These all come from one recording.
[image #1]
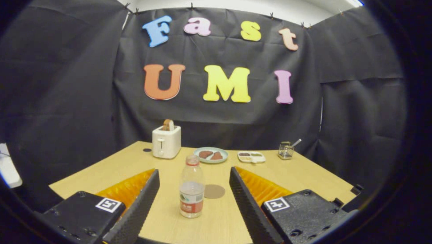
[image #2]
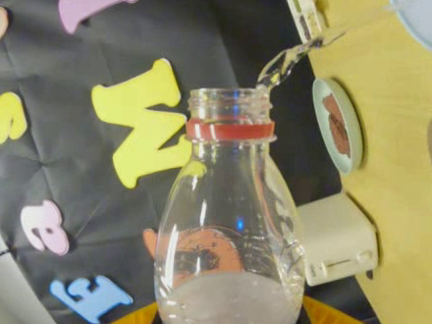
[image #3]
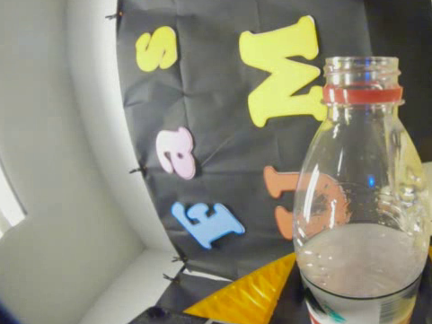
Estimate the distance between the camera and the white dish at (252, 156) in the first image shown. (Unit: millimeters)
811 mm
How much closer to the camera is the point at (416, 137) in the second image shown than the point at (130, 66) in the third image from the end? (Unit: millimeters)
571 mm
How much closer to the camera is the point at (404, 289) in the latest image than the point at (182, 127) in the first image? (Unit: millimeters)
882 mm
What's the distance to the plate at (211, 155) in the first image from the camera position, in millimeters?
775 mm
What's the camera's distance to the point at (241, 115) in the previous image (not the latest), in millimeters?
99 mm
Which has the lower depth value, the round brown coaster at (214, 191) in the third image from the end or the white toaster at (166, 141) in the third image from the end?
The round brown coaster
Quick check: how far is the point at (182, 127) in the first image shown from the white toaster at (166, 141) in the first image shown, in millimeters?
297 mm
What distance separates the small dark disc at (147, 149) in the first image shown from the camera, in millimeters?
749 mm
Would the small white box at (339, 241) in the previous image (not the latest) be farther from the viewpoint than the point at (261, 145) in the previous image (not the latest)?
Yes
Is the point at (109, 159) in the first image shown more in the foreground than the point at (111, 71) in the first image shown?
Yes
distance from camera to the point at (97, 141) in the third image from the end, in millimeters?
768 mm
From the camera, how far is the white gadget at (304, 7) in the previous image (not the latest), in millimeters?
525 mm
